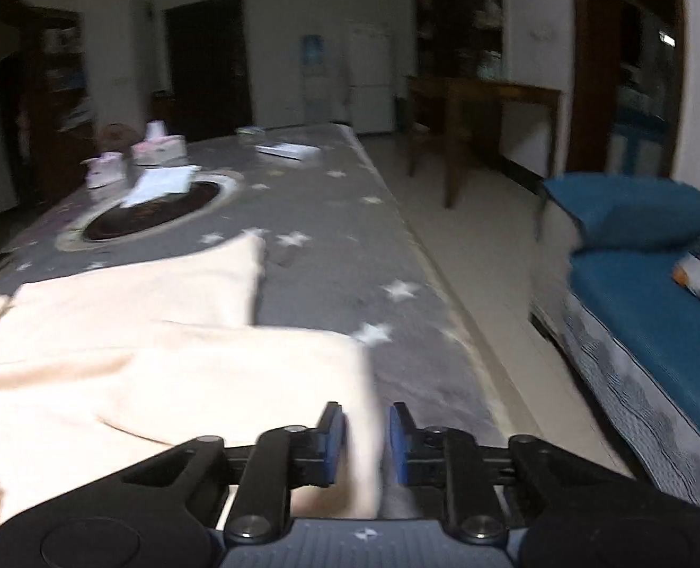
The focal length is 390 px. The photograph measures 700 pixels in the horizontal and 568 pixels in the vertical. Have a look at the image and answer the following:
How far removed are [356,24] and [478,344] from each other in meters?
4.653

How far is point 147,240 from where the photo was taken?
421 millimetres

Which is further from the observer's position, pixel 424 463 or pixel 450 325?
pixel 450 325

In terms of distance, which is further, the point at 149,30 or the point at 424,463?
the point at 149,30

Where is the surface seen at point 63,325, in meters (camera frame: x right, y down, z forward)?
(-0.241, 0.029, 0.266)

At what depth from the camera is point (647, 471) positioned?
60.2cm

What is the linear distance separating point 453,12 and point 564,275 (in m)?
3.554

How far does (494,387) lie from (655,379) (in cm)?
68.0

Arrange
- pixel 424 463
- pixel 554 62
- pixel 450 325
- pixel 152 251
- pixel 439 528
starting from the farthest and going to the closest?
pixel 554 62, pixel 152 251, pixel 450 325, pixel 424 463, pixel 439 528

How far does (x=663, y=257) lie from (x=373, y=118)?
393.5 cm

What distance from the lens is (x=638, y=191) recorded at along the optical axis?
92.3cm

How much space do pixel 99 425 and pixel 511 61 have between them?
309.7 centimetres

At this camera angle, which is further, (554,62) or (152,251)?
(554,62)

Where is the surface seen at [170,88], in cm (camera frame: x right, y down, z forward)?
(-223.2, -247.0, 409.4)

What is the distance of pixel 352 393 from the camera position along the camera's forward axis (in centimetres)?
16.1

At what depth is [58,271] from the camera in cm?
37.9

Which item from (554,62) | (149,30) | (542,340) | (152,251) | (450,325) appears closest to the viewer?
(450,325)

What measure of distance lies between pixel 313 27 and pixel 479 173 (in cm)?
289.9

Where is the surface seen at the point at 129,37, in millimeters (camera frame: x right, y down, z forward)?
(-2339, -2660, 3077)

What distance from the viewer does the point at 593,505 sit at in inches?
1.98

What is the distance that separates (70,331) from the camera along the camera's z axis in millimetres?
258

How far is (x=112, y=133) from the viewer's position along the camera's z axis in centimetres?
346.4

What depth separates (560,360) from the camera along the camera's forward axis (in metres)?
1.100
